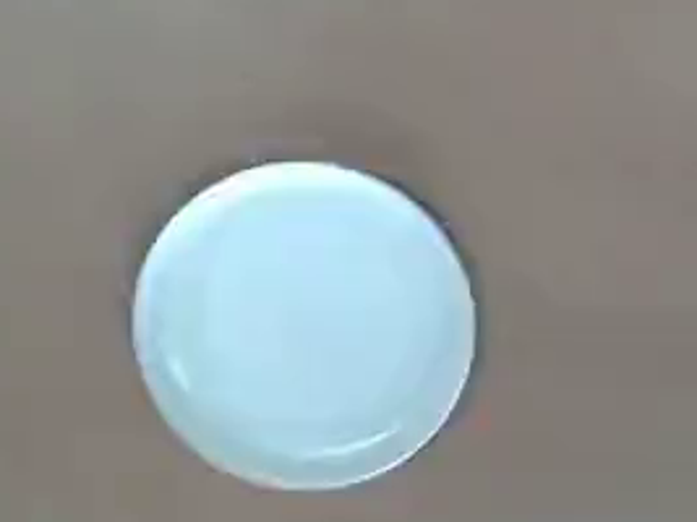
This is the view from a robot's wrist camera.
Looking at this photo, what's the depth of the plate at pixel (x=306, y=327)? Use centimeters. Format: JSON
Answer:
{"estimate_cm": 57.1}
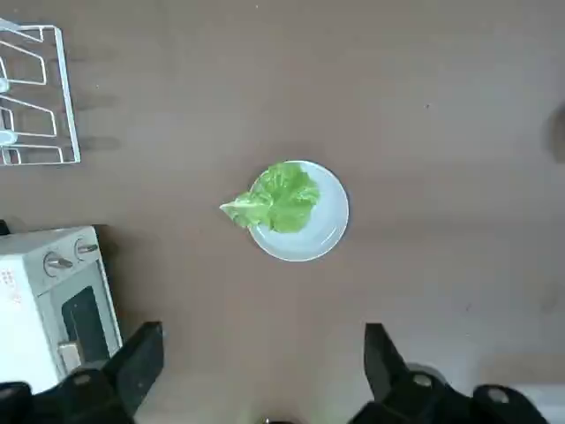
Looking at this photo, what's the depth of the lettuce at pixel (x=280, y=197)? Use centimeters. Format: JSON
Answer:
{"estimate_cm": 61.7}
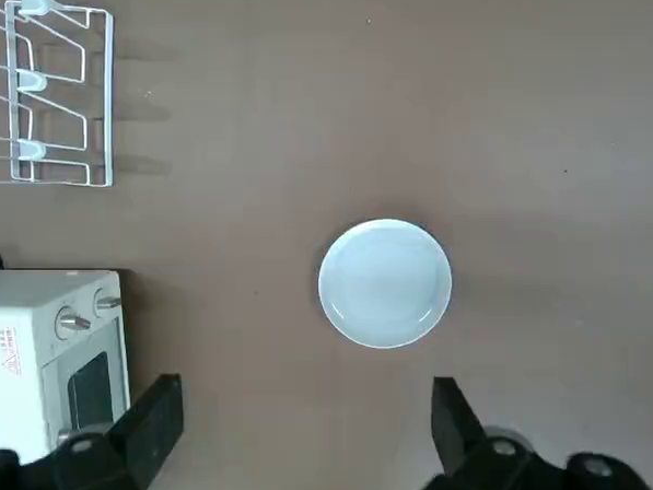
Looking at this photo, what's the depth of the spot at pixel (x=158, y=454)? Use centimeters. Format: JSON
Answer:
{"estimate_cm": 12.3}
